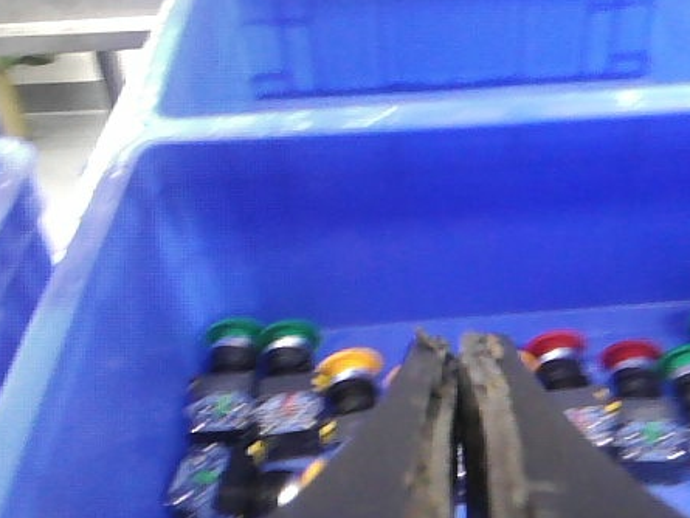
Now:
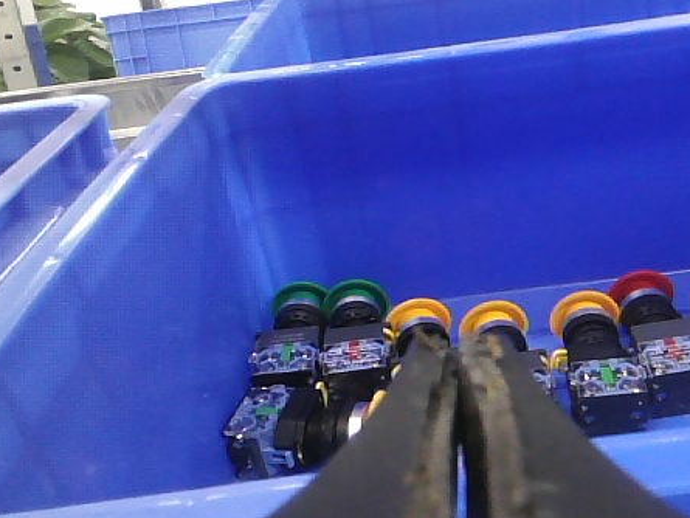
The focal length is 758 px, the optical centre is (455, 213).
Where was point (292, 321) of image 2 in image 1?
[227, 364]
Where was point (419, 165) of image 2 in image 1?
[356, 218]
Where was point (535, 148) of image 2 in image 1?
[470, 209]
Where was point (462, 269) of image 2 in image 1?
[392, 303]
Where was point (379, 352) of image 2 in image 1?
[311, 409]
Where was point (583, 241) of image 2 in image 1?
[508, 284]
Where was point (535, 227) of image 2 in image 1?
[464, 272]
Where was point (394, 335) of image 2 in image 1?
[325, 389]
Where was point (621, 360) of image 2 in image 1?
hidden
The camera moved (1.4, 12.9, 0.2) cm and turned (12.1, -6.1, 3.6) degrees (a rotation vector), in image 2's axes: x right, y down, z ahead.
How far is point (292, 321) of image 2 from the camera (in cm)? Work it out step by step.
Match in image 1: (227, 364)
Lens distortion: small
Corrected for the turn = (227, 364) rotated by (-12.1, 6.1, -3.6) degrees = (316, 547)
Parallax in y = 547 - 321 = 226 px
Pixels from centre = 547 - 213 = 334 px
Depth = (focal length · move down - pixels from centre · move ahead) / parallax = (758 · 12.9 - 334 · 0.2) / 226 = (9778.2 - 66.8) / 226 = 9711.4 / 226 = 43.0 cm
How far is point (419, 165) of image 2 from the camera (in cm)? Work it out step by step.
Match in image 1: (356, 218)
Lens distortion: small
Corrected for the turn = (356, 218) rotated by (-12.1, 6.1, -3.6) degrees = (442, 384)
Parallax in y = 384 - 165 = 219 px
Pixels from centre = 384 - 213 = 171 px
Depth = (focal length · move down - pixels from centre · move ahead) / parallax = (758 · 12.9 - 171 · 0.2) / 219 = (9778.2 - 34.2) / 219 = 9744 / 219 = 44.5 cm
